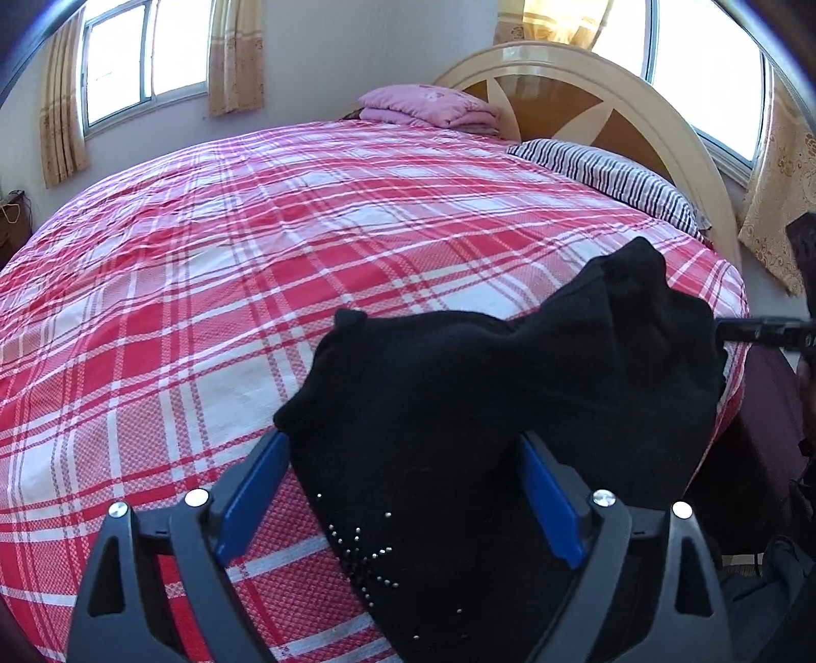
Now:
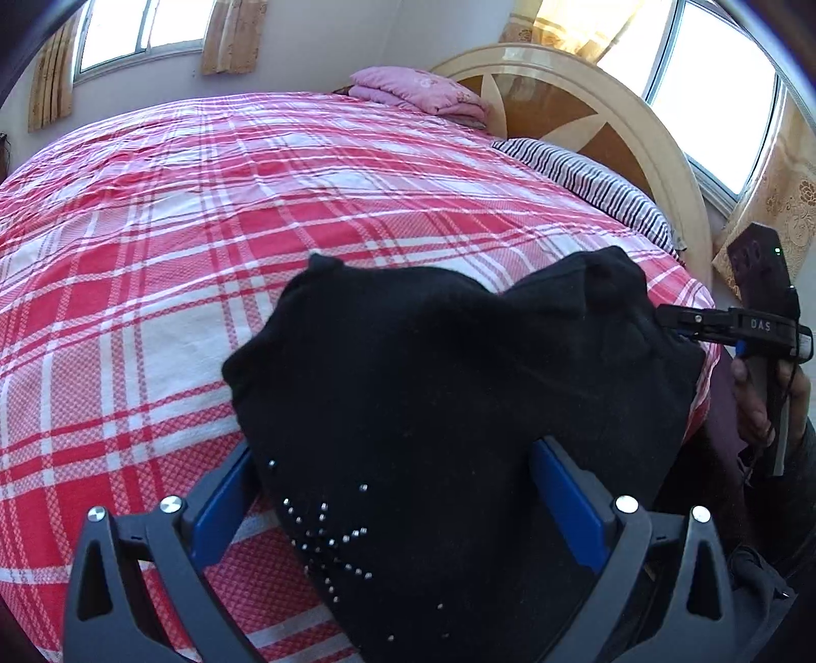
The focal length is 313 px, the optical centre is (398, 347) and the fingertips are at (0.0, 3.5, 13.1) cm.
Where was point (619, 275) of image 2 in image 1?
[639, 275]
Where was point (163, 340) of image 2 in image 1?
[218, 393]
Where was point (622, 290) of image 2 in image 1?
[646, 290]
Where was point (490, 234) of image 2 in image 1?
[511, 252]
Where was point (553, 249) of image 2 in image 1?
[574, 257]
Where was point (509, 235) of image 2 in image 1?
[530, 250]
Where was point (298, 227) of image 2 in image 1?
[328, 273]
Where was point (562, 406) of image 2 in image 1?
[580, 420]
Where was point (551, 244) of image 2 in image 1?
[572, 252]
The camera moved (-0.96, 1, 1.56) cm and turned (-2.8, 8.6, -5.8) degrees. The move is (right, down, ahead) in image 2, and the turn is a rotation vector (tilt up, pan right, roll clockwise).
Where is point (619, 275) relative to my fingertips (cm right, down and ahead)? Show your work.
Match in image 1: (639, 275)
Lens distortion: too large to triangulate
Depth ≈ 16.8 cm
Right of the camera ≈ 14.9 cm
Down from the camera ≈ -4.9 cm
From the fingertips = (right, down, depth) − fingertips = (14.9, -4.9, 16.8) − (0.0, 3.5, 13.1) = (14.9, -8.4, 3.7) cm
Between the fingers? no
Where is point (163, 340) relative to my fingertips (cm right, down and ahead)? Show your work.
Match in image 1: (218, 393)
Lens distortion: too large to triangulate
Depth ≈ 11.6 cm
Right of the camera ≈ -11.0 cm
Down from the camera ≈ -0.3 cm
From the fingertips = (right, down, depth) − fingertips = (-11.0, -0.3, 11.6) − (0.0, 3.5, 13.1) = (-11.0, -3.8, -1.5) cm
Between the fingers? no
